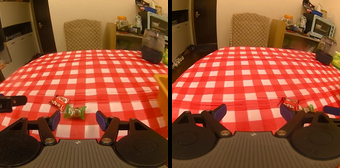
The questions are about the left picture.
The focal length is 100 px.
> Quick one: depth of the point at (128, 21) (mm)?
989 mm
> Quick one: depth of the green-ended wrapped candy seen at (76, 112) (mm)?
187 mm
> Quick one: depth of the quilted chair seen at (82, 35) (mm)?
983 mm
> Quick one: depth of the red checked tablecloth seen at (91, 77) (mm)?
306 mm
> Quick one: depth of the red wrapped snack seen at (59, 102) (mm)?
213 mm
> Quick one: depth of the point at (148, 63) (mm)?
375 mm
